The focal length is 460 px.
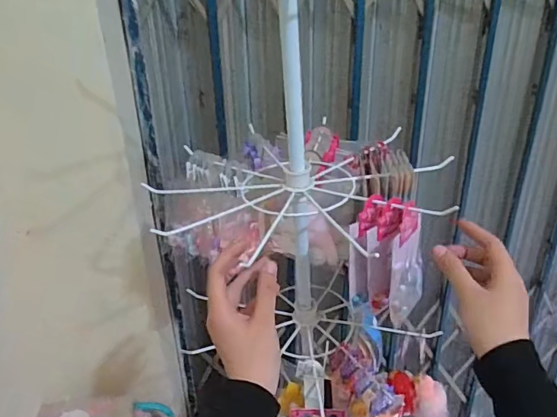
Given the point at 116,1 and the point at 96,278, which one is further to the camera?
the point at 96,278

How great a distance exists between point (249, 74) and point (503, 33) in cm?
59.0

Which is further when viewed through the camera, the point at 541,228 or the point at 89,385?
the point at 541,228

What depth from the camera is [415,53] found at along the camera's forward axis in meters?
0.986

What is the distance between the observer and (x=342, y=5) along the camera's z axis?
93.1 centimetres

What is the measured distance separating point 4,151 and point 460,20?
3.078 feet

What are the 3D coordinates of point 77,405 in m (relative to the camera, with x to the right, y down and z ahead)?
(-0.452, 0.442, 1.029)

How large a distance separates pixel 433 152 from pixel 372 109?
0.196 m

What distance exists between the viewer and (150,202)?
97.3cm

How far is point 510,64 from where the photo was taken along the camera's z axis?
107.0 cm

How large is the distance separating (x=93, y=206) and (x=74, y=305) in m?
0.206

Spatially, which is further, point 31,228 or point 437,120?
point 437,120

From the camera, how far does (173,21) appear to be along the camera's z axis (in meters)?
0.941

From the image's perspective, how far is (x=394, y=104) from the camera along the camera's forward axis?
1047 mm

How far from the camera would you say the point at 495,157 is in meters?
1.168

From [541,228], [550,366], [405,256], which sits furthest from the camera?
[550,366]

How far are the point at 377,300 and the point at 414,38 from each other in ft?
2.141

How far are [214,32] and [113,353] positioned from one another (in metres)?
0.710

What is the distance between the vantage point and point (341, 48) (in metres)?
0.981

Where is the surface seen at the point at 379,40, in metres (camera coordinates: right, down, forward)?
(0.225, -0.375, 1.025)

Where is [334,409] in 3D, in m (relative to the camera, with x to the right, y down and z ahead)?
(0.077, 0.275, 0.627)

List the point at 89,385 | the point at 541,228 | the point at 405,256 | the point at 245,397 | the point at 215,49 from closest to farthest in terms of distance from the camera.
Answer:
1. the point at 245,397
2. the point at 405,256
3. the point at 215,49
4. the point at 89,385
5. the point at 541,228

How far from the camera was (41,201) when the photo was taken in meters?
0.839
